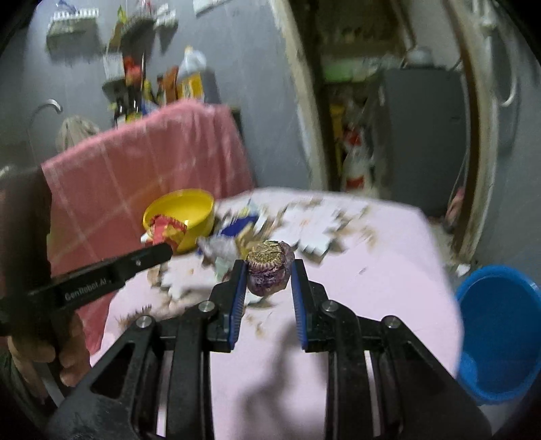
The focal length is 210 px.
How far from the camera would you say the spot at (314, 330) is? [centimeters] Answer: about 6.7 centimeters
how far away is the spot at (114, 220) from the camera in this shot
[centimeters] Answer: about 29.1 centimeters
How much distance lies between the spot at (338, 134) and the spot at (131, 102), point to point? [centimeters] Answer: about 135.8 centimeters
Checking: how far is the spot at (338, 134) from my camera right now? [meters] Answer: about 1.416 meters
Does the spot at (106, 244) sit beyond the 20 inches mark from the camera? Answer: no
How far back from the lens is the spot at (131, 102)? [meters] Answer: about 0.579 meters
